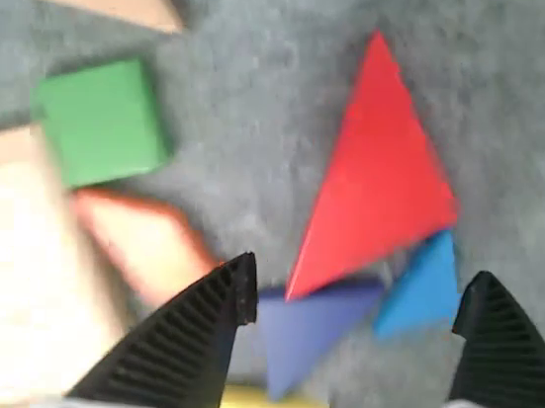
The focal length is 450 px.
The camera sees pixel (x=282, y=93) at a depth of 0.141 m.
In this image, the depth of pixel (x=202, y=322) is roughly 0.098 m.
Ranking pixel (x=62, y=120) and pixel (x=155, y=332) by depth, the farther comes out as pixel (x=62, y=120).
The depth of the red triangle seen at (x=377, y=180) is 0.150 m.
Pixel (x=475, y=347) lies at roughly 0.091 m from the camera.
